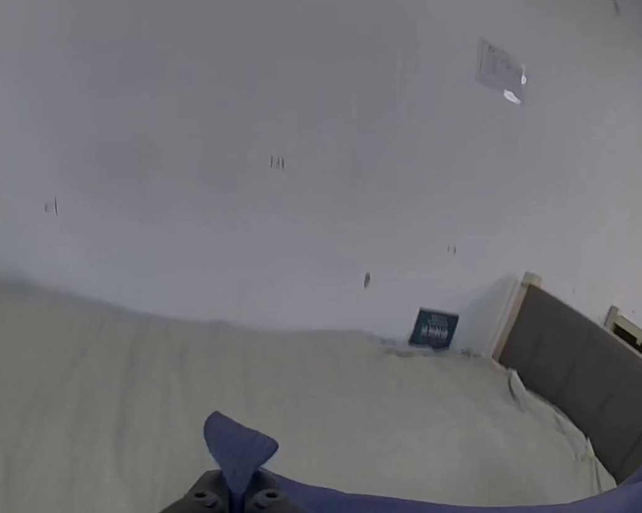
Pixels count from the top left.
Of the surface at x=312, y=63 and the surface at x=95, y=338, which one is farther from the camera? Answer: The surface at x=312, y=63
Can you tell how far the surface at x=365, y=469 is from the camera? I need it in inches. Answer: 21.5 inches
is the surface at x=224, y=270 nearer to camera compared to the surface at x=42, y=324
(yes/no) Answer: No
